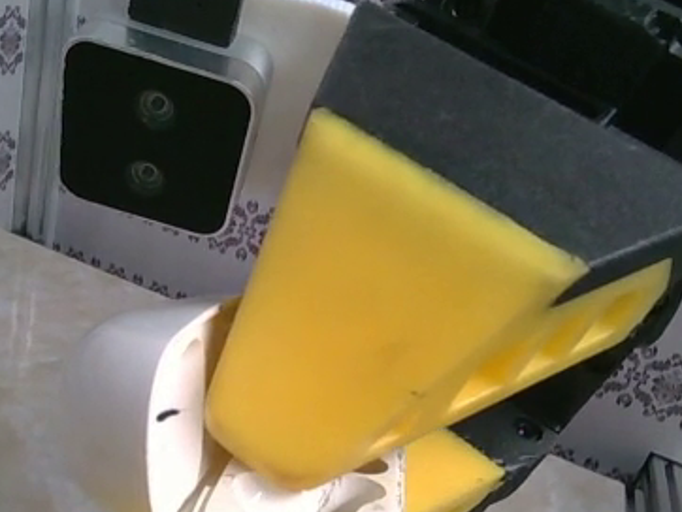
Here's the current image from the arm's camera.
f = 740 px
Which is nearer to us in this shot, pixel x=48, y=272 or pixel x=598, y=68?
pixel x=598, y=68
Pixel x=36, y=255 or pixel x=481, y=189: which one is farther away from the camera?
pixel x=36, y=255
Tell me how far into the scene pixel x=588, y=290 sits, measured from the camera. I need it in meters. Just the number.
0.082
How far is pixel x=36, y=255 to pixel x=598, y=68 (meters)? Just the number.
0.751
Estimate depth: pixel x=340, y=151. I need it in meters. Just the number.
0.079
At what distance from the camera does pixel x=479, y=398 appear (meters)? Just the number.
0.088
